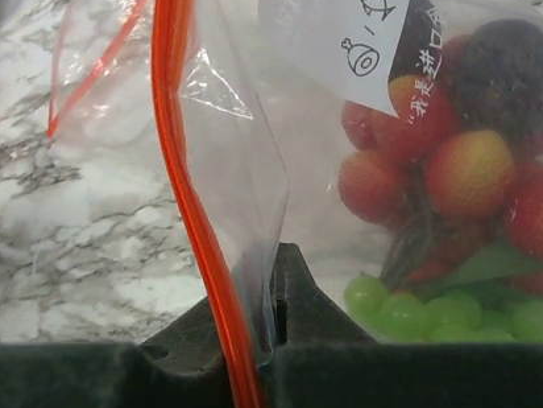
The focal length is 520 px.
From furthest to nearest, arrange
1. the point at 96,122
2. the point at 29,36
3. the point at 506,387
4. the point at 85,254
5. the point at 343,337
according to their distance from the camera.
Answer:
the point at 29,36 → the point at 96,122 → the point at 85,254 → the point at 343,337 → the point at 506,387

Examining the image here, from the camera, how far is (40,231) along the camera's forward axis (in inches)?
16.59

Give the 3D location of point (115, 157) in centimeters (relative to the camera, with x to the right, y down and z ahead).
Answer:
(-12.5, -3.7, 42.2)

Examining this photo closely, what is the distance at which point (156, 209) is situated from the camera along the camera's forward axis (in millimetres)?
384

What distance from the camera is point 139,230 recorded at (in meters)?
0.38

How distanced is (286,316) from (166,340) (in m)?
0.02

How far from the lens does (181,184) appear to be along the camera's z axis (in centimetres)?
9.6

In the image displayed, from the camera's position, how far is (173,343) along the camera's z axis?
0.259 ft

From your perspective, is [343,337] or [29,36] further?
[29,36]

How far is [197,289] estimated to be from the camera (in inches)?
13.52

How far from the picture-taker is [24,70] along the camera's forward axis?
0.52 m

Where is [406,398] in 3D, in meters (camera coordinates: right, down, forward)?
(0.008, 0.012, 0.032)

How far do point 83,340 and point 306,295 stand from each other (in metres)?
0.30

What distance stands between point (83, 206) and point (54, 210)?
0.095 feet

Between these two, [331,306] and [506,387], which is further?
[331,306]

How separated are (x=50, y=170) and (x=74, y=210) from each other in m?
0.05

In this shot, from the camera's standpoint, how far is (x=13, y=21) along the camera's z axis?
56.6 cm

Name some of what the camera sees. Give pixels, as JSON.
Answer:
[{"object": "plastic berries", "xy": [464, 170]}, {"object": "zip-top bag", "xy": [306, 38]}]
